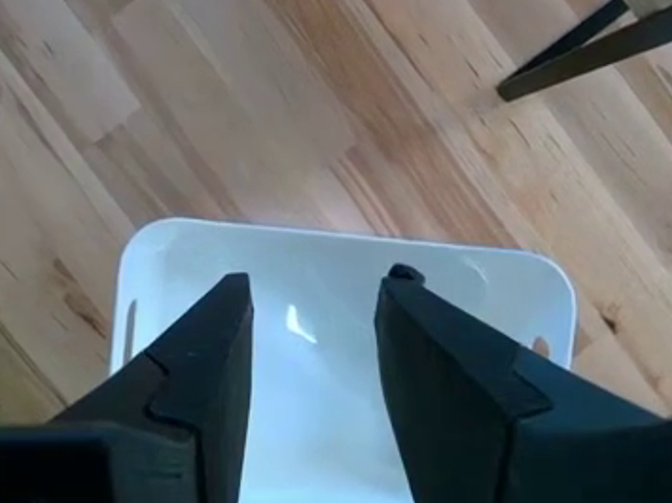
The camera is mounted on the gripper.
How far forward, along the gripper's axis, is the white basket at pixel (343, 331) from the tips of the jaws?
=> The white basket at pixel (343, 331): 19.5 centimeters.
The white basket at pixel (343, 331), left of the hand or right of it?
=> Right.
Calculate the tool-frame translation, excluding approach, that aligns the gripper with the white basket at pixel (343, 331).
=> The gripper should go 3.5 centimeters right and 13.5 centimeters down.
